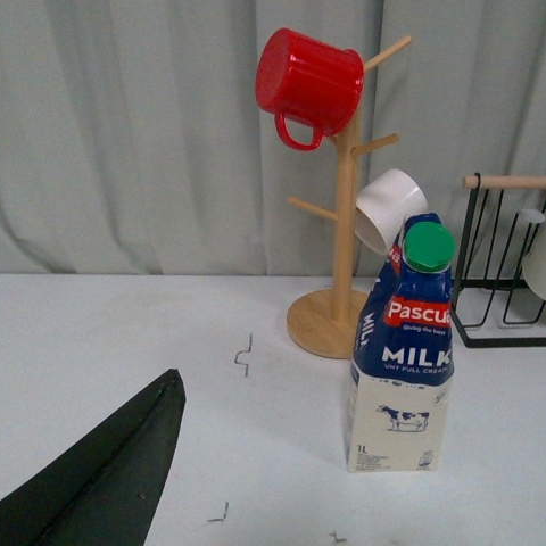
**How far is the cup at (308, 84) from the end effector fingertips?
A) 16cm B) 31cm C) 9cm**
B

